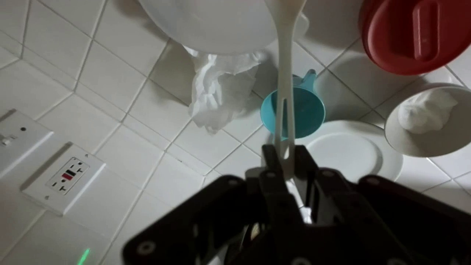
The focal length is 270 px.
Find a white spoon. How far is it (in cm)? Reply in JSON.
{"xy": [283, 13], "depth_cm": 16.4}
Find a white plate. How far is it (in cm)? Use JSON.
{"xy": [349, 148], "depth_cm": 50.0}
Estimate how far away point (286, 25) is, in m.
0.164
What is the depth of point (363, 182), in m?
0.120
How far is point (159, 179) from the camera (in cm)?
56.4
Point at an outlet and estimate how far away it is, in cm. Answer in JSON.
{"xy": [59, 186], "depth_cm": 44.3}
